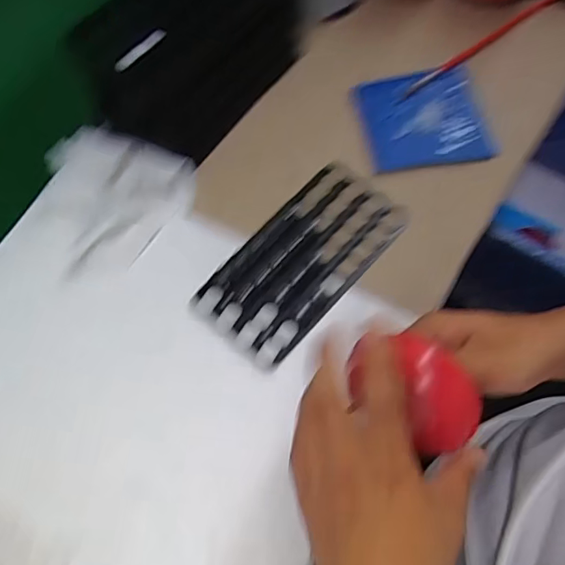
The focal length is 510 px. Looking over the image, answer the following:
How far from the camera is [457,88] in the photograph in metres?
0.519

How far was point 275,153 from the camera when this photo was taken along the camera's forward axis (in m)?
0.563

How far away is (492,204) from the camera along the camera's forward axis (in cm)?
52.7

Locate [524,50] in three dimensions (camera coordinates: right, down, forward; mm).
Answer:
(249, -237, 552)

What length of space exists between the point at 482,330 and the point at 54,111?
0.527 metres

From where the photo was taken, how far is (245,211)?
1.877ft

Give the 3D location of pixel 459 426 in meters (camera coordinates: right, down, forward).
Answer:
(0.106, 0.087, 0.301)

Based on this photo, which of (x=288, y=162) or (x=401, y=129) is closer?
(x=401, y=129)

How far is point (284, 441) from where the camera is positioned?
39.3 cm

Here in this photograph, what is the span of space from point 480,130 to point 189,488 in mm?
417

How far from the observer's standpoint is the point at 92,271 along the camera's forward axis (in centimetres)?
44.4

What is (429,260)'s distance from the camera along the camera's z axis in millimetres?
566

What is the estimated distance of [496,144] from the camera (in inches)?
19.48

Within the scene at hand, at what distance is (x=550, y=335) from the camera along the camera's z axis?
13.29 inches

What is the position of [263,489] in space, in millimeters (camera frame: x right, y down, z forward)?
(-15, 161, 383)

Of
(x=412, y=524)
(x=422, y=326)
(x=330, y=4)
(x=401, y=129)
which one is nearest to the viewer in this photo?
(x=412, y=524)

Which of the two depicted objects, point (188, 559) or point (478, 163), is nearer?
point (188, 559)

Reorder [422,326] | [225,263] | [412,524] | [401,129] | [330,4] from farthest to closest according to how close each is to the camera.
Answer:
[330,4], [401,129], [225,263], [422,326], [412,524]

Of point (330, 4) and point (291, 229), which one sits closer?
point (291, 229)

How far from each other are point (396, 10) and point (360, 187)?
24.1 cm

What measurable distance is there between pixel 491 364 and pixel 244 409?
0.191 m

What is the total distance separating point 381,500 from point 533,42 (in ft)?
1.690
